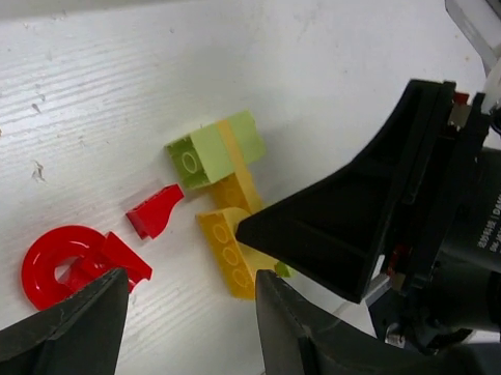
Operator: Can you say whether the red half-disc at (x=65, y=268) must move left to come in line with the gripper, which is not moving?
Robot: no
Operator: Seen in this image, does the gripper lie right or left of the red wedge at (x=155, y=211)?
Robot: right
Operator: With respect to the image's vertical axis, is the red half-disc at (x=65, y=268) displaced down or up from the red wedge at (x=155, y=211)?
Robot: down
Operator: Would the gripper's fingertips be past the red wedge at (x=155, y=211) after a 4 cm push forward?
Robot: no
